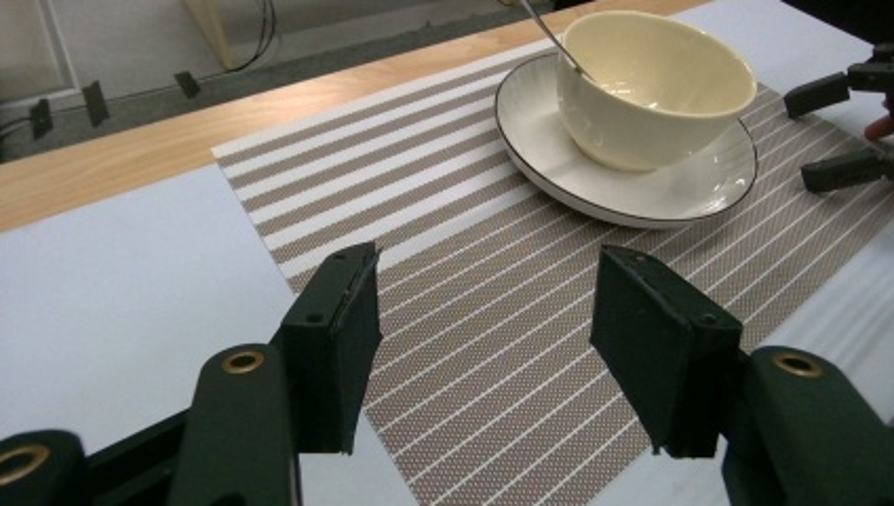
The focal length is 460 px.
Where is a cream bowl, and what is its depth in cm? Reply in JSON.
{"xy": [671, 91], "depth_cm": 33.0}
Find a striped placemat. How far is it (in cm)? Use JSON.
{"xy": [500, 416], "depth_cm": 21.7}
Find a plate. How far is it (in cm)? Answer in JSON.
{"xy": [682, 195], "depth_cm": 30.7}
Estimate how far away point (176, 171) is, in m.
0.32
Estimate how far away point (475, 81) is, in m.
0.38
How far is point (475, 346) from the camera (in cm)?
23.7
